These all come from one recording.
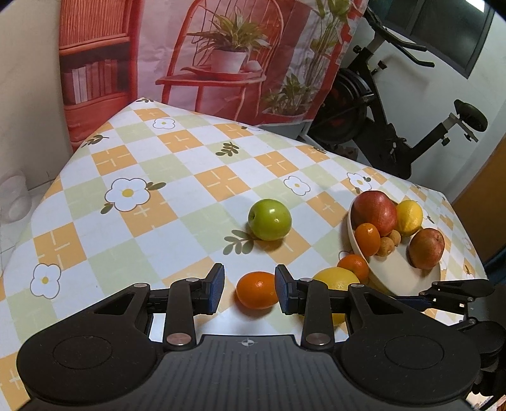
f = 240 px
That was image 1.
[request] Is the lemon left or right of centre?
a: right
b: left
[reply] a
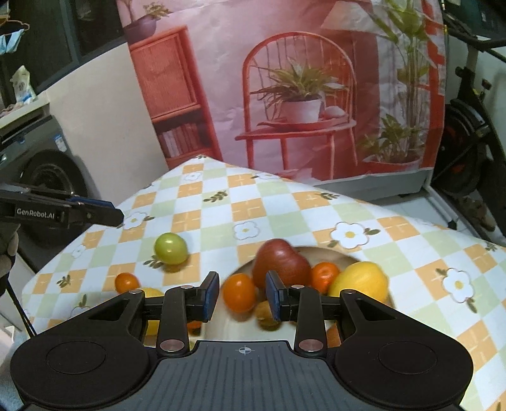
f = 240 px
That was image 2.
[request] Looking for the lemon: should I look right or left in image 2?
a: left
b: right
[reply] b
